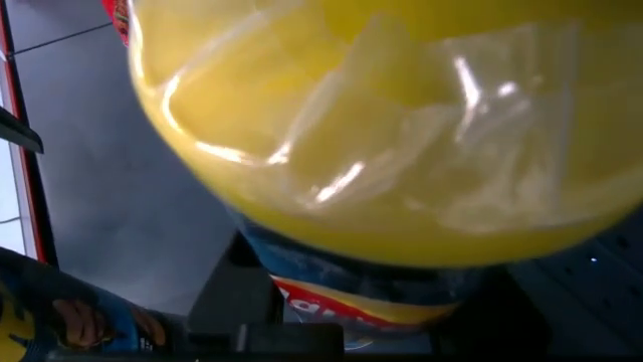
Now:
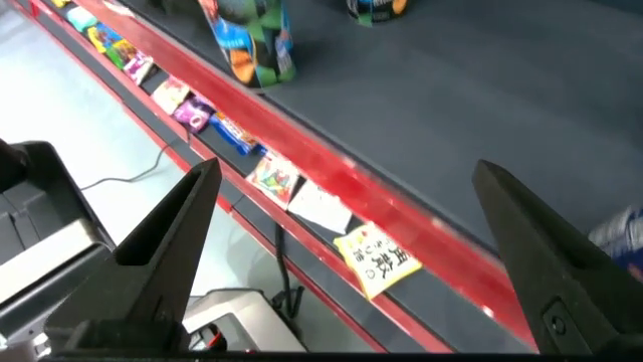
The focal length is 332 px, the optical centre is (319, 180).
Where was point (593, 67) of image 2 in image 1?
out of view
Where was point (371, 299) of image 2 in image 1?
out of view
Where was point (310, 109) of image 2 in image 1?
out of view
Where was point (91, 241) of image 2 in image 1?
out of view
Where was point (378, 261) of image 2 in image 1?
out of view
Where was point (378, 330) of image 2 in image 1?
out of view
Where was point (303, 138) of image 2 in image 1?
out of view
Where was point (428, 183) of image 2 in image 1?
out of view
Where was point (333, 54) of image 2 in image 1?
out of view
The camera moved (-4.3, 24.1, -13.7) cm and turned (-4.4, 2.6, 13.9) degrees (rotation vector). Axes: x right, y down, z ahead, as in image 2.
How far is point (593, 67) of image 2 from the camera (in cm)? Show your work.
Same point in image 1: out of view, so can't triangulate
Estimated depth ≈ 28.8 cm
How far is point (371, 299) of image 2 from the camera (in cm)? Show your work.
Same point in image 1: out of view, so can't triangulate
Estimated depth ≈ 61.2 cm
